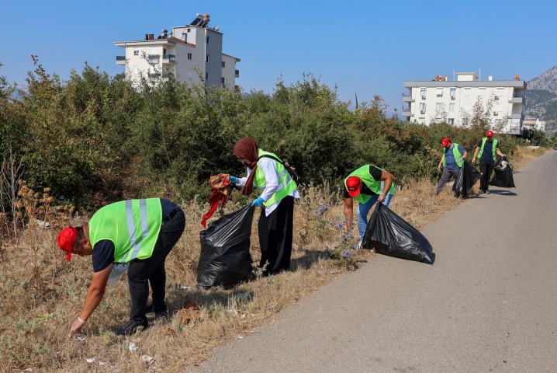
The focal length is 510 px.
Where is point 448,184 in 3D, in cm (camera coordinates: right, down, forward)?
(516, -6, 1532)

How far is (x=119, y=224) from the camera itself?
3.83 m

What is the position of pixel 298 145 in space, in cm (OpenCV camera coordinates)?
(46, -95, 1177)

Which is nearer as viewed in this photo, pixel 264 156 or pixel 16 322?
pixel 16 322

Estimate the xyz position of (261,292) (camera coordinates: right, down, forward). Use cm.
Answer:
(-17, 108, 515)

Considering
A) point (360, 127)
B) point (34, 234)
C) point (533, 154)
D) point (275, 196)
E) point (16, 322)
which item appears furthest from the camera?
point (533, 154)

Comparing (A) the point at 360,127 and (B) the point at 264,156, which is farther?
(A) the point at 360,127

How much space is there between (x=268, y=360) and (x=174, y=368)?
2.24 ft

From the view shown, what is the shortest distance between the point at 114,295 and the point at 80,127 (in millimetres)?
6323

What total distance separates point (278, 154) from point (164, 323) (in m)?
7.59

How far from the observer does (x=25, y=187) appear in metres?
5.40

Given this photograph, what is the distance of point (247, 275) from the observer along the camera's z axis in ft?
17.9

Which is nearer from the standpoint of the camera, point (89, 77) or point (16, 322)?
point (16, 322)

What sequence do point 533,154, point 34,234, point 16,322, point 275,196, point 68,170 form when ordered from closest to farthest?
1. point 16,322
2. point 275,196
3. point 34,234
4. point 68,170
5. point 533,154

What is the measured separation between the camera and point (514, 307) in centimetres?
501

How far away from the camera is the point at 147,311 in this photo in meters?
4.67

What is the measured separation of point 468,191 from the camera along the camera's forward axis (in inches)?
504

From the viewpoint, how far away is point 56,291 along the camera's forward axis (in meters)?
5.18

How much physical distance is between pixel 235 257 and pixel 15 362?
2.31 m

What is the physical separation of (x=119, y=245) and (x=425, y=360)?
247 cm

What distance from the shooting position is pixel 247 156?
214 inches

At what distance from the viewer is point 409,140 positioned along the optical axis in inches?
677

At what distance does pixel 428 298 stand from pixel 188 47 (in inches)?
2687
